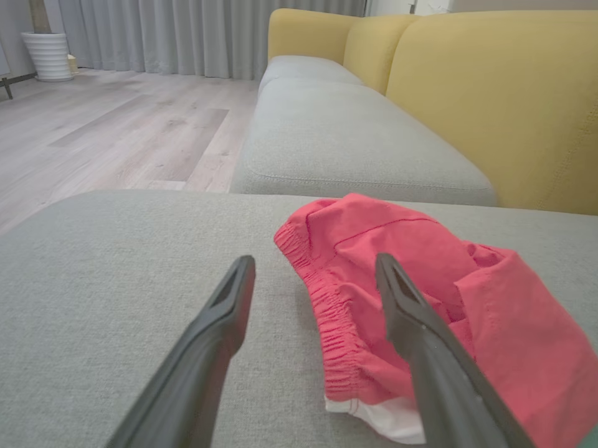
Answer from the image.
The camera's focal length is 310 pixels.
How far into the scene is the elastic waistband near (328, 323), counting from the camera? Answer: 7.1 inches.
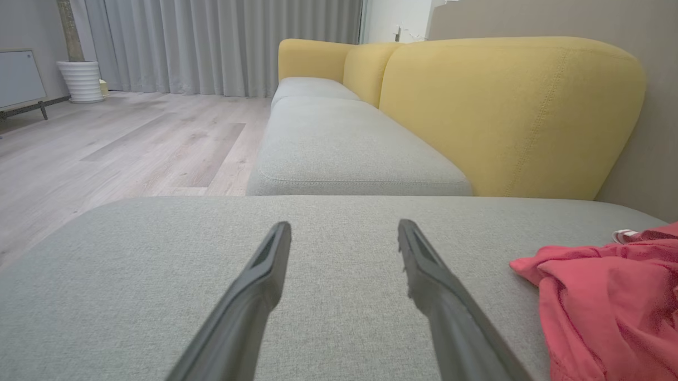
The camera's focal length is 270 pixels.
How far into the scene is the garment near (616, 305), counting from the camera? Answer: 7.2 inches.
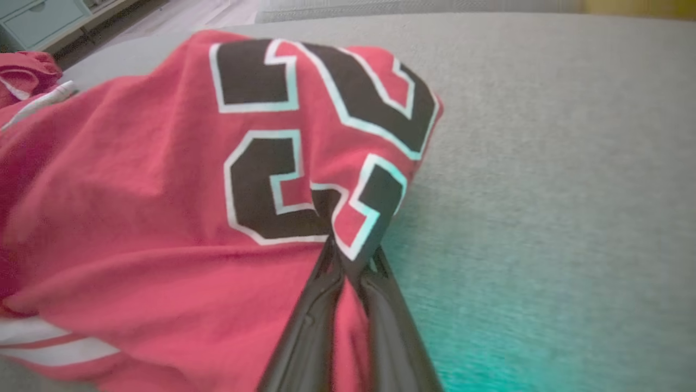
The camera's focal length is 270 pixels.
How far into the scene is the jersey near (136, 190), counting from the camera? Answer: 3.9 inches.
